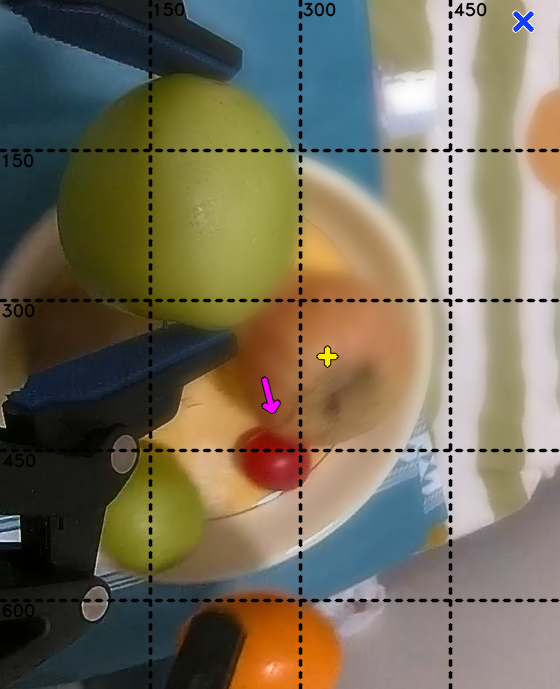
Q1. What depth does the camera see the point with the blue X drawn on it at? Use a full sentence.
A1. From the look of it, the point with the blue X drawn on it is 45.1 centimetres from the camera.

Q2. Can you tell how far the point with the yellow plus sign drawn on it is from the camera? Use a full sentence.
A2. In camera coordinates, the point with the yellow plus sign drawn on it has a depth of 18.4 centimetres.

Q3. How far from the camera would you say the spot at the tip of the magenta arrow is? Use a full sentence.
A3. From the look of it, the spot at the tip of the magenta arrow is 19.5 centimetres from the camera.

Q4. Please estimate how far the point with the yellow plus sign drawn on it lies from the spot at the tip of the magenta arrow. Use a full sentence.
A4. Between the point with the yellow plus sign drawn on it and the spot at the tip of the magenta arrow, the distance is 3.0 centimetres.

